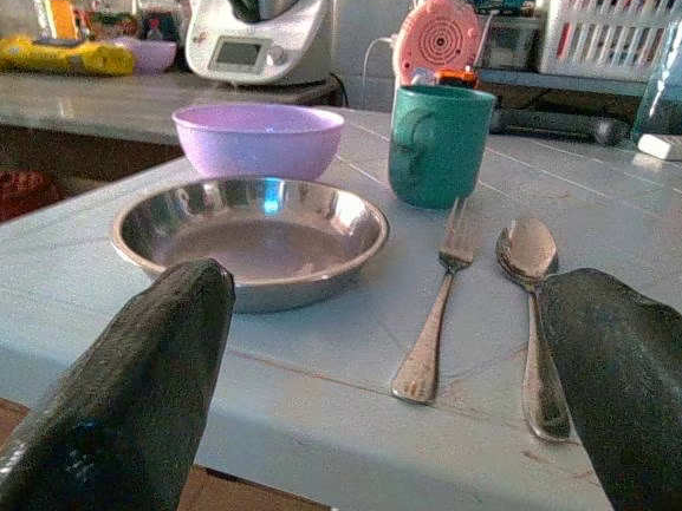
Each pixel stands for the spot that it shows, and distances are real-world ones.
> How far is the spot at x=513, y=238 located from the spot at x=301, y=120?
around 24.8 cm
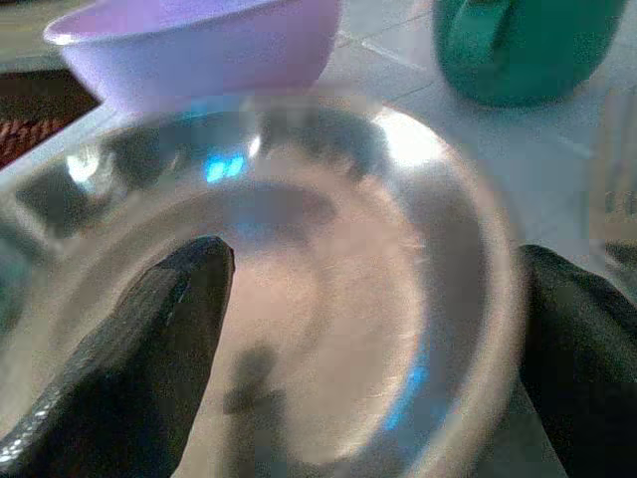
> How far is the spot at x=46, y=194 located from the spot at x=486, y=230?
around 16.9 cm
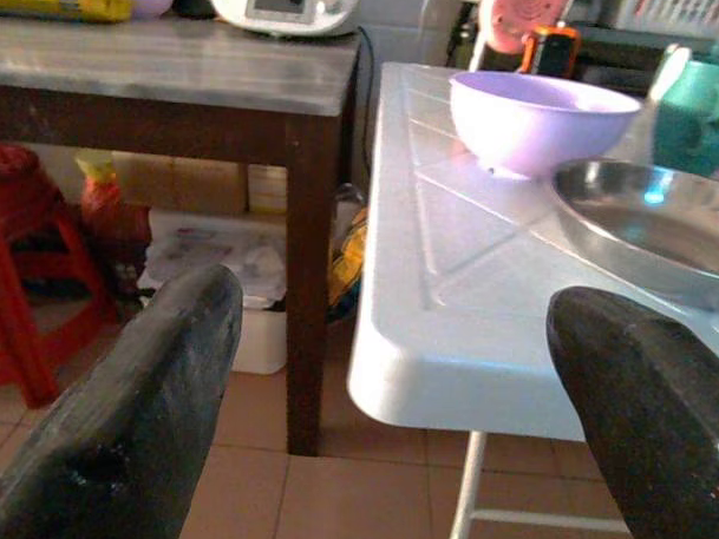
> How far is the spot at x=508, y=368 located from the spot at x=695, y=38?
around 88.1 cm
